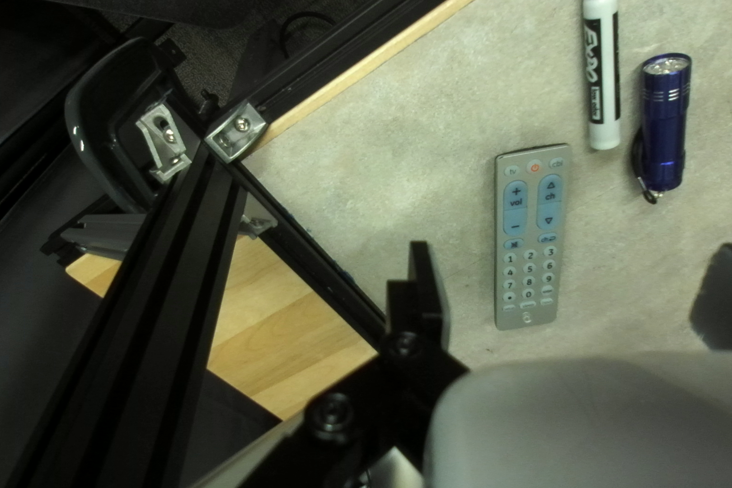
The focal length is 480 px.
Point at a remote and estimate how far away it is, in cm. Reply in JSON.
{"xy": [531, 244], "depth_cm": 33.9}
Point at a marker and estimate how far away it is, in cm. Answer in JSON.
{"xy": [602, 82], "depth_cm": 28.0}
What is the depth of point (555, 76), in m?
0.292
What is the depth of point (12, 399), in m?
0.519
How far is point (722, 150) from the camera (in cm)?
33.7
